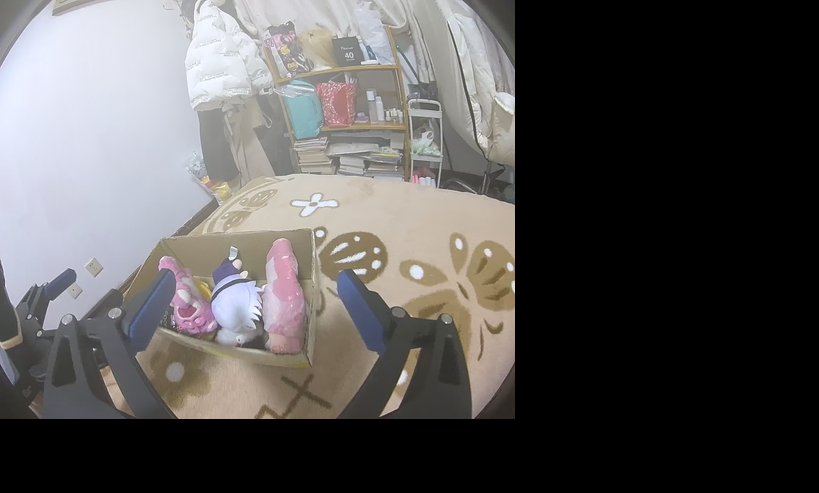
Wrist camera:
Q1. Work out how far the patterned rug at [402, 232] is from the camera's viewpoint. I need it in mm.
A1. The camera is 292 millimetres from the patterned rug at [402, 232].

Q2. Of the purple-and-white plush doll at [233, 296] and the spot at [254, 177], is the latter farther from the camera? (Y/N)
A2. Y

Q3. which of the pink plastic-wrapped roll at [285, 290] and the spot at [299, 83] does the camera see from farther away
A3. I think the spot at [299, 83].

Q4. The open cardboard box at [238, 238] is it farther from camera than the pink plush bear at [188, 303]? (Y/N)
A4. Y

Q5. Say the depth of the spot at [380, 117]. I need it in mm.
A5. Estimated at 842 millimetres.

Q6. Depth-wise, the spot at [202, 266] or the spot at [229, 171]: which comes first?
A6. The spot at [202, 266] is the nearer one.

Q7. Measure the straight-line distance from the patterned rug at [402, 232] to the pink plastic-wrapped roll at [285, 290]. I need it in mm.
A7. It's about 265 millimetres.

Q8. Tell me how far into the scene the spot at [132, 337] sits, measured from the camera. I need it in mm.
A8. The spot at [132, 337] sits about 55 millimetres away.

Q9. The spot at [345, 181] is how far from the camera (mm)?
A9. Roughly 488 millimetres from the viewpoint.

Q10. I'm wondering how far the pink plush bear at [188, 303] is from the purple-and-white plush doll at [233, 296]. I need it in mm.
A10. roughly 55 millimetres

